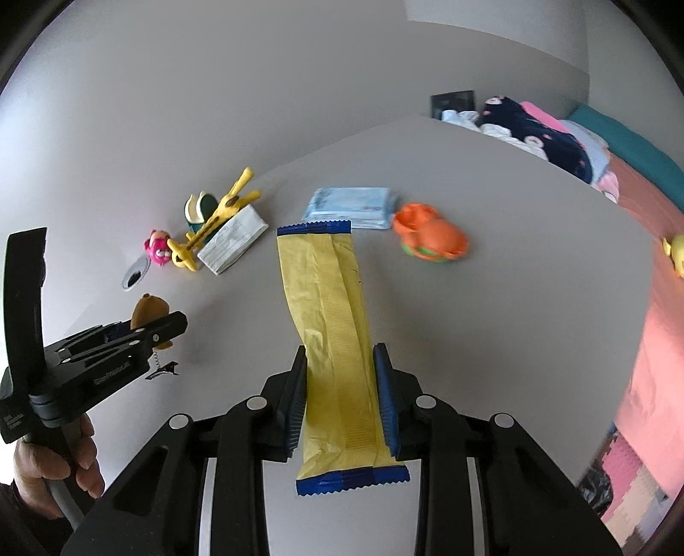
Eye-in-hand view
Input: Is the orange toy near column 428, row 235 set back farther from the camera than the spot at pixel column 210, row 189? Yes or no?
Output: No
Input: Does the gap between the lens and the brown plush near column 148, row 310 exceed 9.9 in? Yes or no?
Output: No
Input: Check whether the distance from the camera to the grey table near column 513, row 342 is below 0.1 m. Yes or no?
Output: No
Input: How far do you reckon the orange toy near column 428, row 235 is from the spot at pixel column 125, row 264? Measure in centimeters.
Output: 41.8
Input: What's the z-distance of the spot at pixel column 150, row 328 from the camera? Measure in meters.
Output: 0.147
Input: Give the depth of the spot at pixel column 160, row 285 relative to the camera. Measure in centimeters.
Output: 25.7
